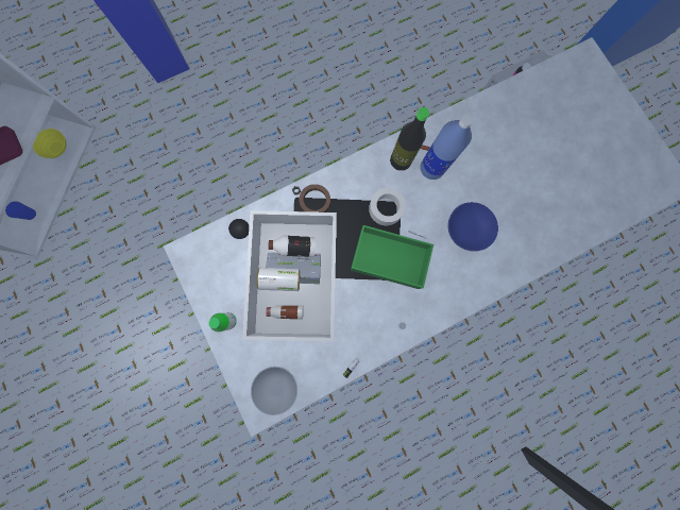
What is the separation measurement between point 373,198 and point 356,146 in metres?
1.05

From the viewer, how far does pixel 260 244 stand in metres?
1.15

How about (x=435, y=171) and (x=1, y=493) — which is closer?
(x=435, y=171)

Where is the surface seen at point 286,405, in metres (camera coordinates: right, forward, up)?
(-0.162, 1.053, -0.455)

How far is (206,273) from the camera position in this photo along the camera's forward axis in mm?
1135

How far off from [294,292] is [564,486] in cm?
148.3

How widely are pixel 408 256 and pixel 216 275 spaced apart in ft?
2.08

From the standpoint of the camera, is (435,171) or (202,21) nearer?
(435,171)

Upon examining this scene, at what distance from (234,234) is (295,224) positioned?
20.0 centimetres

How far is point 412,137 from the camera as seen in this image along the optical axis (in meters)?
1.00

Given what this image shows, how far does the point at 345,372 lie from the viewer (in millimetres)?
1084

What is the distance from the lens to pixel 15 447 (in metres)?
1.78

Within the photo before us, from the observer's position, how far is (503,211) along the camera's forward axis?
1192 millimetres

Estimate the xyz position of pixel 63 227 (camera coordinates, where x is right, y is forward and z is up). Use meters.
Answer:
(-1.559, 1.958, 0.153)

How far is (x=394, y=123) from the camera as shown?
6.899ft

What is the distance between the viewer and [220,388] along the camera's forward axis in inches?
72.86
